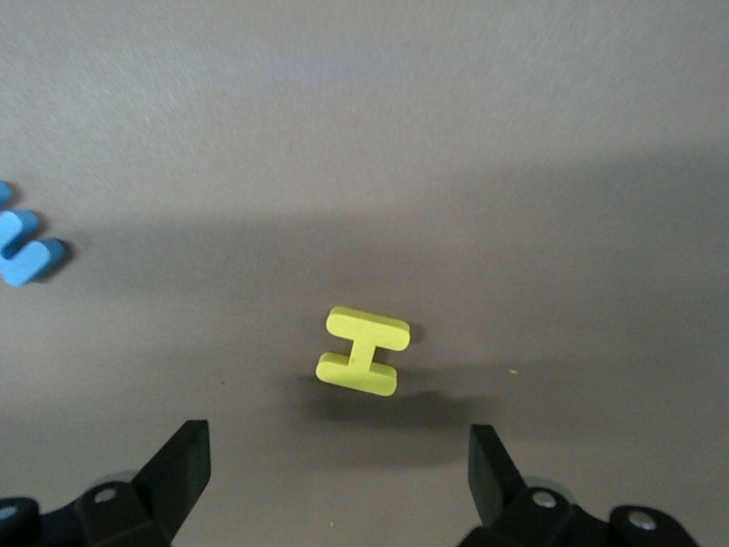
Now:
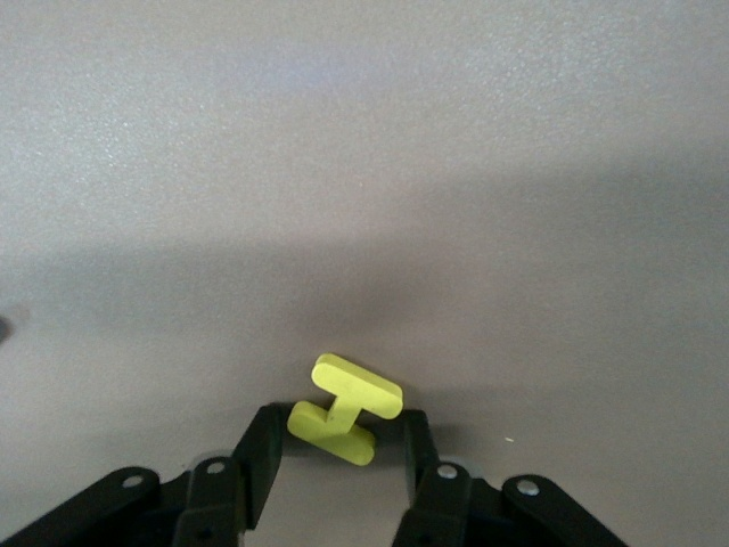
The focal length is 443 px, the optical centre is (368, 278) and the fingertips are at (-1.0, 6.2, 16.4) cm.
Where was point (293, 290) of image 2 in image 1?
[304, 255]
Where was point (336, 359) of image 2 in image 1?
[348, 310]
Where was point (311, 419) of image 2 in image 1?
[335, 366]
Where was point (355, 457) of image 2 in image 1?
[380, 390]
